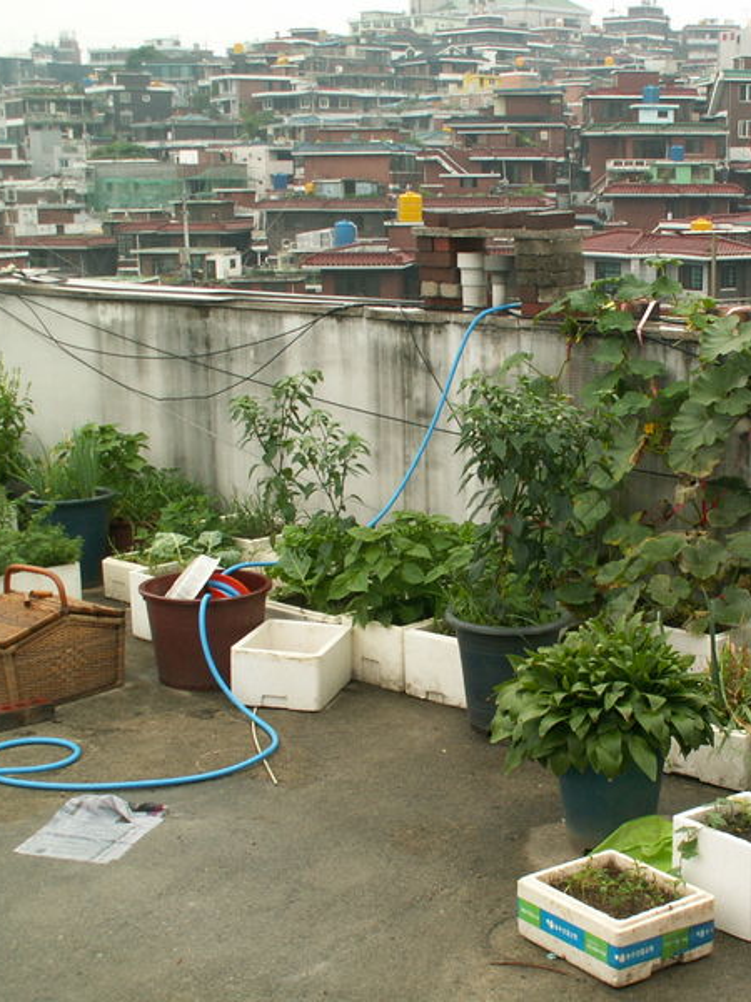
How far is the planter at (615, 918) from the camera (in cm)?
356.6
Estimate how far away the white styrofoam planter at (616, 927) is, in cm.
356.6
